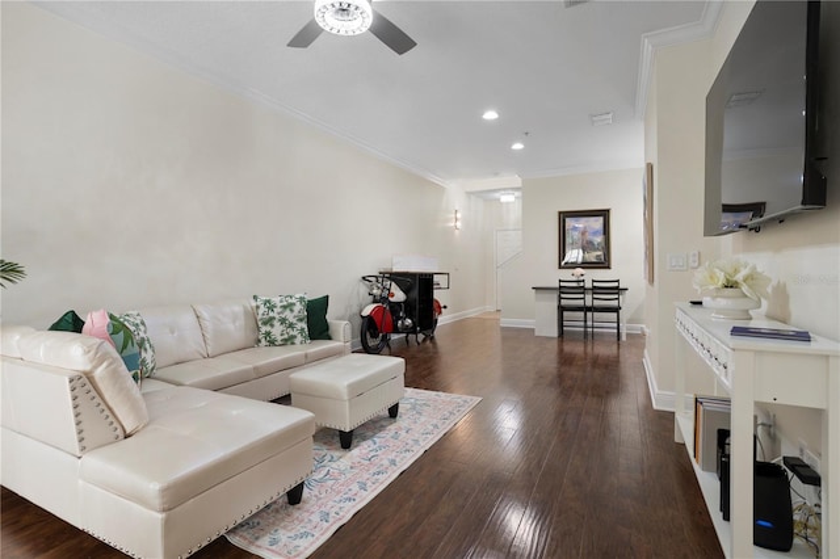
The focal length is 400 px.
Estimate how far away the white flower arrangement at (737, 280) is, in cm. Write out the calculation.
Endpoints: (695, 273), (770, 282)
Actual size ≈ 36.0 cm
Size in the image = √((770 − 695)² + (282 − 273)²) = 76 px
Depth = focal length × actual size ÷ size in the image = 400 × 36.0 ÷ 76 = 189.5 cm
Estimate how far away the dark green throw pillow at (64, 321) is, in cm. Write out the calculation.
Endpoints: (50, 325), (82, 328)
Actual size ≈ 19.3 cm
Size in the image = √((82 − 50)² + (328 − 325)²) = 32 px
Depth = focal length × actual size ÷ size in the image = 400 × 19.3 ÷ 32 = 241.2 cm
